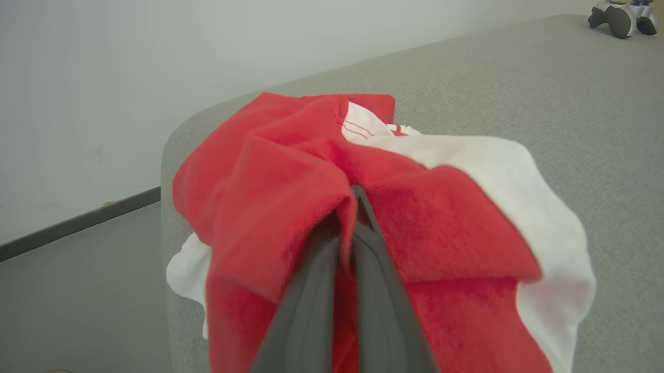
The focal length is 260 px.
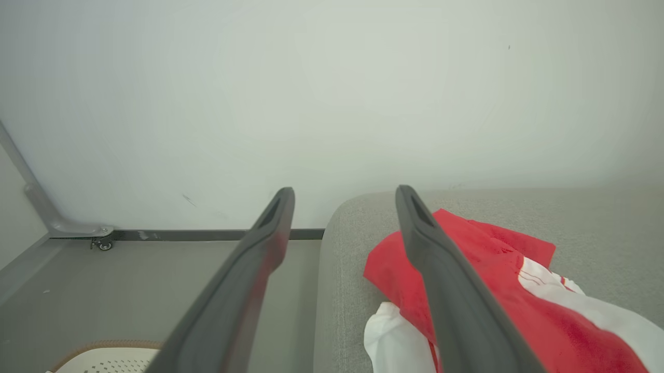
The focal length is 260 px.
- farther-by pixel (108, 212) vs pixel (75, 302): 15.4 centimetres.
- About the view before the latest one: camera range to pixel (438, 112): 30.5 centimetres.
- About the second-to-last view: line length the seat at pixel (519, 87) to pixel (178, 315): 45.6 centimetres.
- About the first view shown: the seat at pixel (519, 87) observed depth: 32.8 centimetres.
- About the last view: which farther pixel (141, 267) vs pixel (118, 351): Pixel (141, 267).
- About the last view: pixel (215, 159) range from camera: 76.2 centimetres.
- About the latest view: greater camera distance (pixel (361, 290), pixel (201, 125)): Pixel (201, 125).
